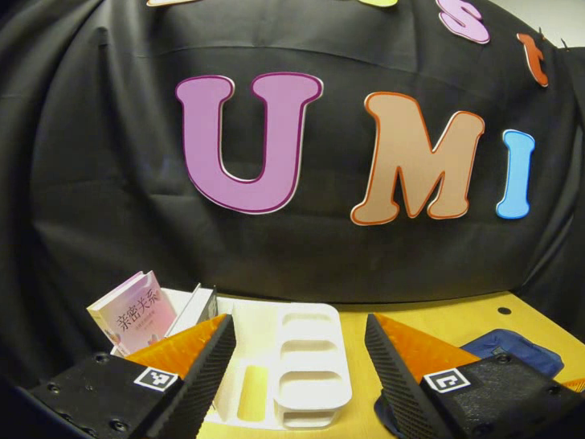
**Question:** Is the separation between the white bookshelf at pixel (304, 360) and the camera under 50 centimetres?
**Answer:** Yep

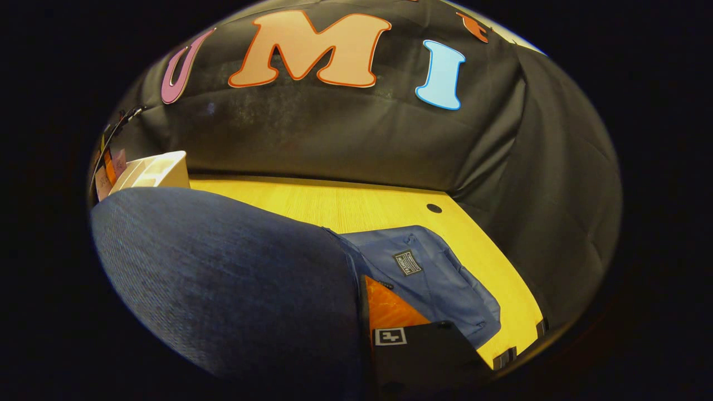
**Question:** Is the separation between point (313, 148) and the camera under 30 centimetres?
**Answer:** Nope

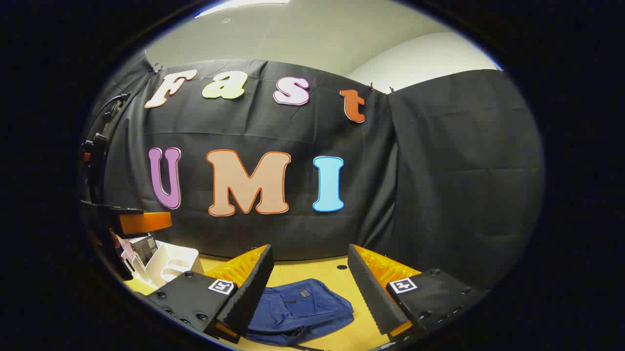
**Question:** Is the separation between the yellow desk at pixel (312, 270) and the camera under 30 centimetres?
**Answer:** Nope

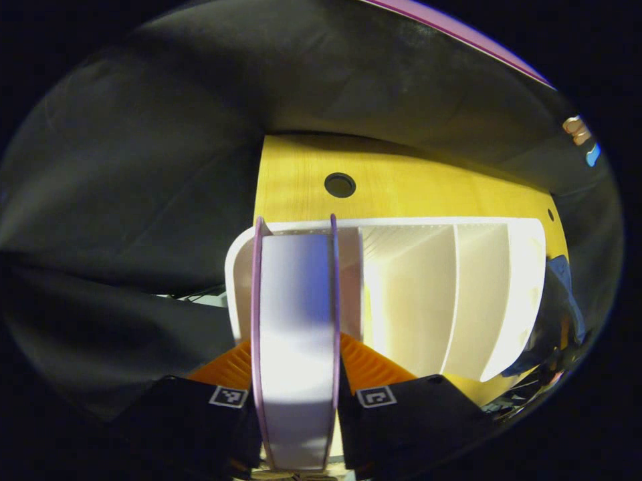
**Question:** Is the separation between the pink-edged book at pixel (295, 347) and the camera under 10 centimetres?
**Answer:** Yep

